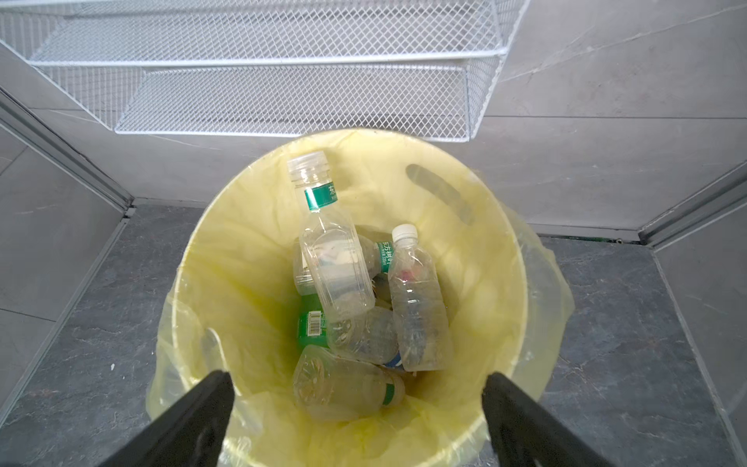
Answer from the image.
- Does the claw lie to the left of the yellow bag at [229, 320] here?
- No
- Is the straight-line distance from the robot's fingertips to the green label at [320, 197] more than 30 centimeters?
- No
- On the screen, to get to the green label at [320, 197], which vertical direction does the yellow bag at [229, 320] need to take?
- Up
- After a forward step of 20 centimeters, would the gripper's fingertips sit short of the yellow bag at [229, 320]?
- No
